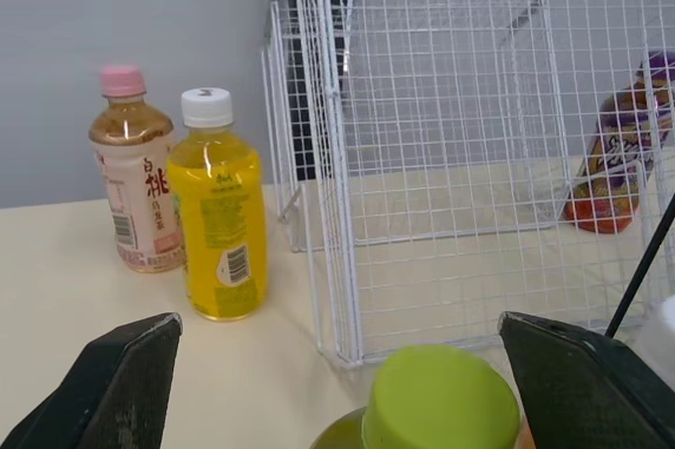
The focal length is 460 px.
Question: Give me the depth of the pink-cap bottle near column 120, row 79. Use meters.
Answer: Approximately 0.320 m

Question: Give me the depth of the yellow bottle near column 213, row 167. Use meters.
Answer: Approximately 0.281 m

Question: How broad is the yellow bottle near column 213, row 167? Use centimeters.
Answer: Approximately 5.4 cm

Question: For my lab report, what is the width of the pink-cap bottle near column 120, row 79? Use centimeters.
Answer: Approximately 2.8 cm

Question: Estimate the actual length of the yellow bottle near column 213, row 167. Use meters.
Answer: Approximately 0.157 m

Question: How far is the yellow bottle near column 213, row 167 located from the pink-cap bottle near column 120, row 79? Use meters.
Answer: Approximately 0.110 m

